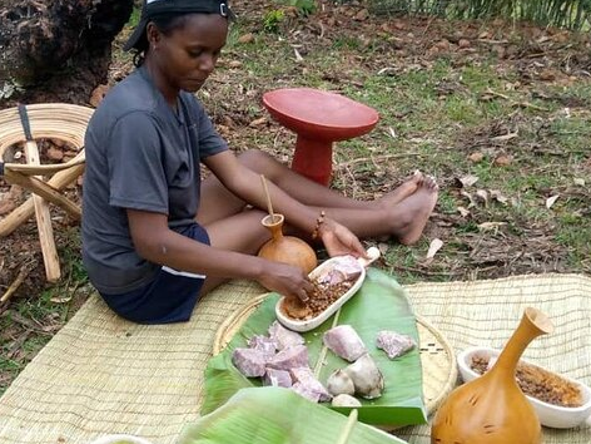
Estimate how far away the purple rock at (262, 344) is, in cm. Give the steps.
Endpoints: (250, 338), (278, 351)
True size ≈ 11.4 cm
Apparent size = √((278 - 250)² + (351 - 338)²) = 31 px
Focal length ≈ 670 px
Distance from the camera = focal length × true size / apparent size = 670 × 11.4 / 31 = 246.4 cm
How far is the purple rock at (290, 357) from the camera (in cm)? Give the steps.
Endpoints: (266, 365), (308, 357)
True size ≈ 15.0 cm
Apparent size = √((308 - 266)² + (365 - 357)²) = 43 px
Distance from the camera = focal length × true size / apparent size = 670 × 15.0 / 43 = 233.7 cm
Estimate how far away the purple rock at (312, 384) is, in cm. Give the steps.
Endpoints: (293, 367), (321, 402)
True size ≈ 14.6 cm
Apparent size = √((321 - 293)² + (402 - 367)²) = 45 px
Distance from the camera = focal length × true size / apparent size = 670 × 14.6 / 45 = 217.4 cm
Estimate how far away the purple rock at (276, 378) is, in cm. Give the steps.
Endpoints: (263, 377), (292, 381)
True size ≈ 9.9 cm
Apparent size = √((292 - 263)² + (381 - 377)²) = 29 px
Distance from the camera = focal length × true size / apparent size = 670 × 9.9 / 29 = 228.7 cm
